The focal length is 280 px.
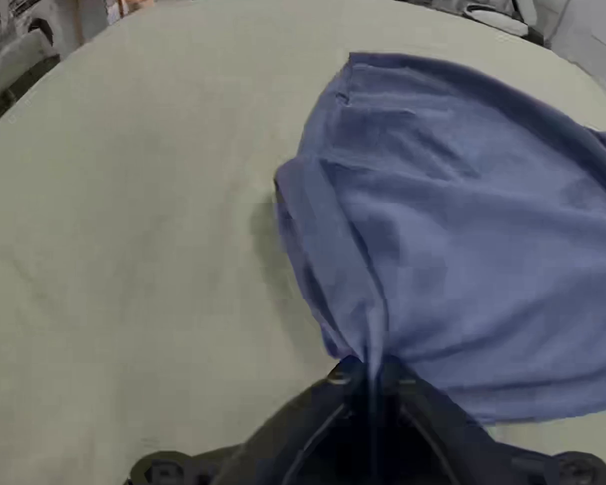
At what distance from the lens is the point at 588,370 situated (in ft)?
0.302

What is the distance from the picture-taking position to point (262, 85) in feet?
0.875

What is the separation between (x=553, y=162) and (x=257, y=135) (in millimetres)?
262

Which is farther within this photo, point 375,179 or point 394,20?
point 394,20

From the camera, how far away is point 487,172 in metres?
0.175

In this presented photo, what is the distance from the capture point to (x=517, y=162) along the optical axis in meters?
0.177

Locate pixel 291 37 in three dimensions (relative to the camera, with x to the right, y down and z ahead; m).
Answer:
(-0.033, -0.303, 0.356)

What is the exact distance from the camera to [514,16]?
4.579ft

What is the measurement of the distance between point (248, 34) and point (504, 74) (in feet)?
1.383

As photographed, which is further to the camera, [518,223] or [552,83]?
[552,83]

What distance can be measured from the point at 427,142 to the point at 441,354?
5.96 inches

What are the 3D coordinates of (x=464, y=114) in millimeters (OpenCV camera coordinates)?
(135, -113, 201)

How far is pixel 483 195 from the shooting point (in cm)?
14.6

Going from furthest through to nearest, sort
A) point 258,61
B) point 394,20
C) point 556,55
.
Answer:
point 556,55
point 394,20
point 258,61

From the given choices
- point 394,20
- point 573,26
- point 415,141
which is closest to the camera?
point 415,141

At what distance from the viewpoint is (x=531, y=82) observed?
12.71 inches

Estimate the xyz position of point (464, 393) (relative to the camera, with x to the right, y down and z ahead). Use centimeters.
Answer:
(7.5, 7.6, 11.1)

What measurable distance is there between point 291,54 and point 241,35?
141 mm

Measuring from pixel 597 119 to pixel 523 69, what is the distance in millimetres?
177

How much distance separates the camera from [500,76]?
0.314 metres

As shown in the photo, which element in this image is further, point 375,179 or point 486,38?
point 486,38

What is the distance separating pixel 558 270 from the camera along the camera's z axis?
0.401 feet
